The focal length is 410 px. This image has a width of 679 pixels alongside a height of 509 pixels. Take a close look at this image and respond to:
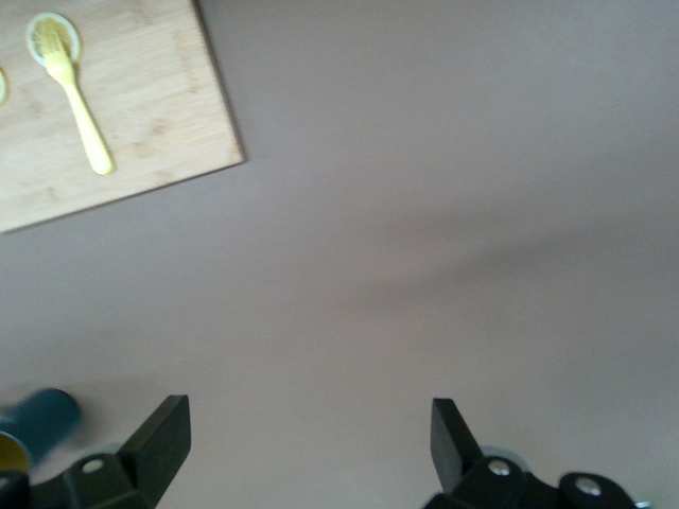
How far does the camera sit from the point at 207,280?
53.2 cm

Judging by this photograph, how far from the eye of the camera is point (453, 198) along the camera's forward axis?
1.653ft

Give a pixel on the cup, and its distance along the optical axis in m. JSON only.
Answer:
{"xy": [37, 420], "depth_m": 0.514}

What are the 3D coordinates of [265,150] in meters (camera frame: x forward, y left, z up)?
(0.496, 0.093, 0.129)

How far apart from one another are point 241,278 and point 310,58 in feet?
0.918

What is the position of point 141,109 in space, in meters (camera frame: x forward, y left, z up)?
(0.480, 0.236, 0.173)

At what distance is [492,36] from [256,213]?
34.5cm

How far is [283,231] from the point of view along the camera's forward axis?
51.7cm

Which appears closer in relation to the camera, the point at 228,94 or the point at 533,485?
the point at 533,485

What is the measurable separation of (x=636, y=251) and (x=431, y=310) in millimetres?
266

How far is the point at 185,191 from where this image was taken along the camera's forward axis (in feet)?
1.670

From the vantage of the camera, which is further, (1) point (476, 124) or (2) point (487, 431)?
(2) point (487, 431)

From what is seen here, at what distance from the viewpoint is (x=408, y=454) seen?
580 millimetres

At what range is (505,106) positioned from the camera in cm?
47.9

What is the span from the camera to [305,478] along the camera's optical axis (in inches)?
23.32

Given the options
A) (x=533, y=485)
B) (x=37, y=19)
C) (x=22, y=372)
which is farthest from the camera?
(x=22, y=372)

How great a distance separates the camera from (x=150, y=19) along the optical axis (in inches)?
17.90

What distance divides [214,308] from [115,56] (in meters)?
0.320
